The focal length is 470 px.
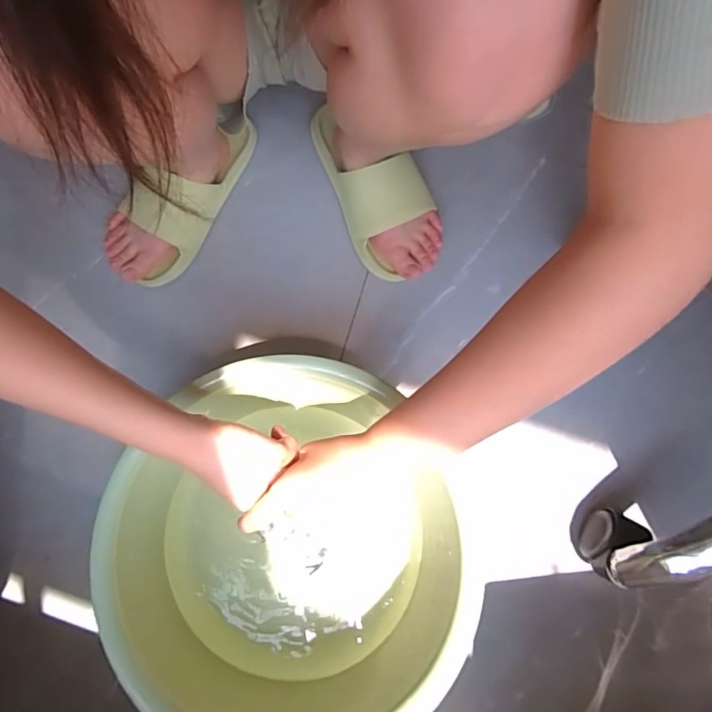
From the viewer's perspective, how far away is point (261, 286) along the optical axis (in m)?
0.57

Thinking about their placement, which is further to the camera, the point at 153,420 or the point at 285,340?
the point at 285,340

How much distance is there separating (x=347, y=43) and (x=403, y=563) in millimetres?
430

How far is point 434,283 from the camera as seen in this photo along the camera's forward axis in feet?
1.91

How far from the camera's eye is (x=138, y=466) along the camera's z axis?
38.8 cm

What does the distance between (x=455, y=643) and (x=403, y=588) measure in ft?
0.31

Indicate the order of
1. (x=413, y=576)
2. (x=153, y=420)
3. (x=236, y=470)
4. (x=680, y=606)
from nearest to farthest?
(x=153, y=420) → (x=236, y=470) → (x=413, y=576) → (x=680, y=606)

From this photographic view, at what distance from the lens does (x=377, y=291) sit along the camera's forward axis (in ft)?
1.87

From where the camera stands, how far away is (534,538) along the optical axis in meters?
0.52

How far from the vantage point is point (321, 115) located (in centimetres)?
59.7

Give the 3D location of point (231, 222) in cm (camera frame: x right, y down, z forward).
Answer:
(-15.9, -16.8, 58.1)

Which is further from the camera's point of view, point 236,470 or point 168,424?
point 236,470

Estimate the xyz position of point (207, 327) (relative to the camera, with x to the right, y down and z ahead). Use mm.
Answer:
(-175, -34, 537)

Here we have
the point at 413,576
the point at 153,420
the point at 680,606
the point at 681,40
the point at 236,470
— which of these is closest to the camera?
the point at 681,40

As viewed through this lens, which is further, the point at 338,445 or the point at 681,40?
the point at 338,445

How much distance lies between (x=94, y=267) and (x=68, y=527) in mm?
300

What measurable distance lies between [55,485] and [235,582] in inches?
9.17

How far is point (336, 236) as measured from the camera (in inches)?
23.25

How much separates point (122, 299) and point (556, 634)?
1.915 ft

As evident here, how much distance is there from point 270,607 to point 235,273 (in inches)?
14.48

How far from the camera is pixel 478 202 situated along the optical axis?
0.61m

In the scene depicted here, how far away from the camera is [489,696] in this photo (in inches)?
18.68

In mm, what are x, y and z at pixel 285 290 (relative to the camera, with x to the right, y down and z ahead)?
(-89, -80, 570)
